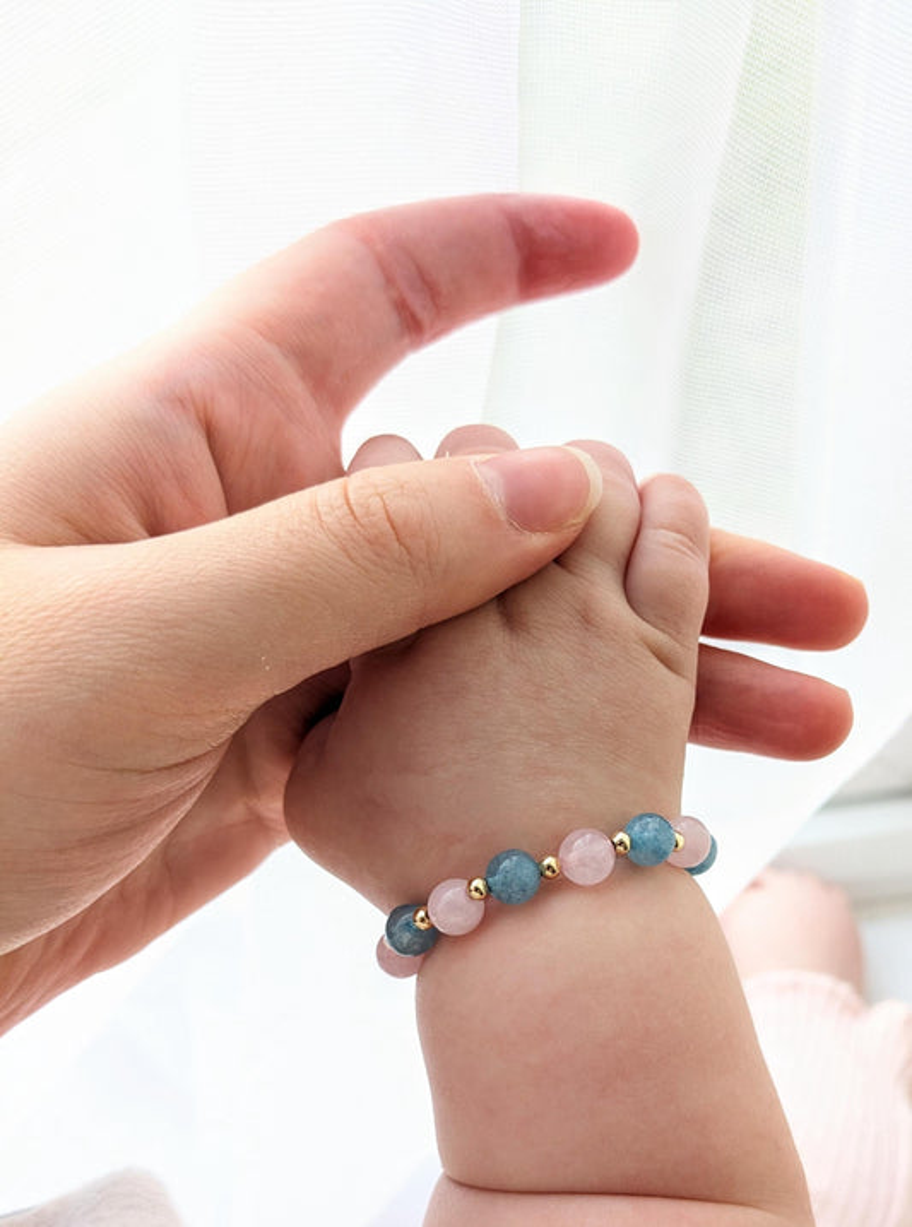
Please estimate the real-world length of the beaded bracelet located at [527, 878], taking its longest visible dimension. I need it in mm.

48

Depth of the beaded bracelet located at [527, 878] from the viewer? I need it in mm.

251

